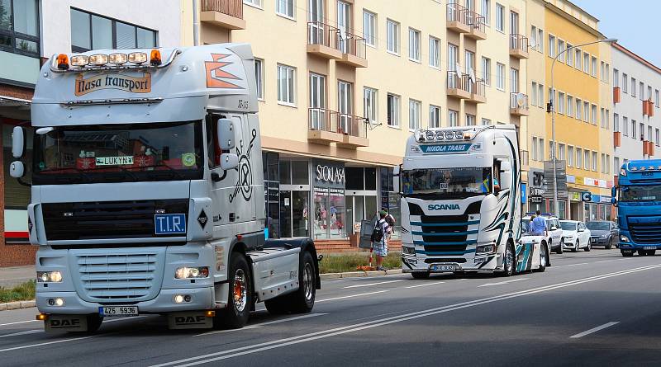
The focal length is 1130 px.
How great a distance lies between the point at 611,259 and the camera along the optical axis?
41.8 metres

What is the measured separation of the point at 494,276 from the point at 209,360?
18.1m

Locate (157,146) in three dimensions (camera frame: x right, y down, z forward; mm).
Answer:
(-2121, -456, 13875)

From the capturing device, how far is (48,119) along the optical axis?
46.2 ft

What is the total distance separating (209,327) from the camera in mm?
14172

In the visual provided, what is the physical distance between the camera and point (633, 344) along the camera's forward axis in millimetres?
12680

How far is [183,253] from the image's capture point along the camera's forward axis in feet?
45.0

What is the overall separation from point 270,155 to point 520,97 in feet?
95.8

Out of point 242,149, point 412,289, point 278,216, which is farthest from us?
point 278,216

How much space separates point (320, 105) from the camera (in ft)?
148

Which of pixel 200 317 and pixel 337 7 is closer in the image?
pixel 200 317

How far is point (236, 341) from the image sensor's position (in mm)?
13125

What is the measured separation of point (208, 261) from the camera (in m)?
13.8

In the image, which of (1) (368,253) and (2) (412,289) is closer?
(2) (412,289)

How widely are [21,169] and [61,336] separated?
2267 millimetres

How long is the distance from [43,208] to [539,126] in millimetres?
61038

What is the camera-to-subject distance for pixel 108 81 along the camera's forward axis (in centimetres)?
1413

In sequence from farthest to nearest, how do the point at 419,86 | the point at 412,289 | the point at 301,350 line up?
1. the point at 419,86
2. the point at 412,289
3. the point at 301,350

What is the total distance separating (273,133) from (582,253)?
19355 mm

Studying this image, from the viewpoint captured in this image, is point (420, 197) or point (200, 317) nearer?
point (200, 317)

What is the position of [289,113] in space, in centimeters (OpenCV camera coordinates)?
(-153, -263, 4241)

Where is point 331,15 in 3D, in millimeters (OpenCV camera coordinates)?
(50, -6811, 45750)

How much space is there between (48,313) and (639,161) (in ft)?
108
